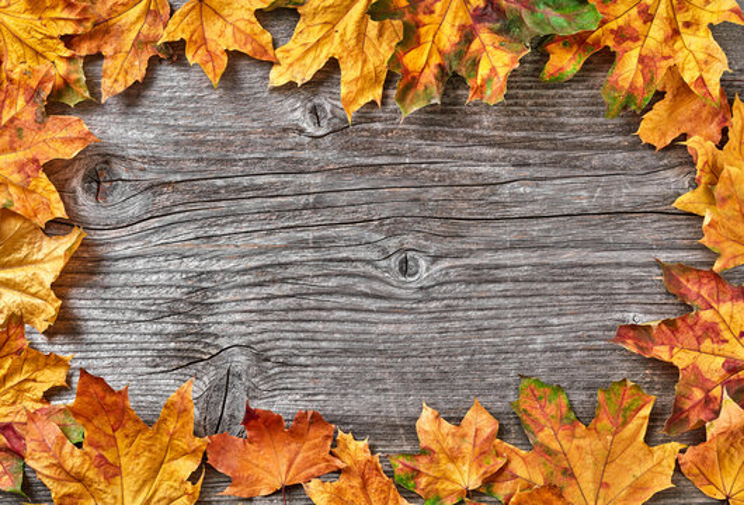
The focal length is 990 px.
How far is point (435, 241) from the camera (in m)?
0.709
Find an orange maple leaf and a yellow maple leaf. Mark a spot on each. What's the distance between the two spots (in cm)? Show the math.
Orange maple leaf: pixel (274, 452), depth ≈ 68.9 cm
Yellow maple leaf: pixel (682, 114), depth ≈ 70.4 cm
Offset in the image plane ≈ 37.3 cm
Depth offset = 70.4 - 68.9 = 1.5 cm
Straight-line distance = √(offset in the image plane² + depth offset²) = √(37.3² + 1.5²) = 37.3 cm
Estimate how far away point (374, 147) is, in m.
0.714
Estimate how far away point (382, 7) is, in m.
0.668
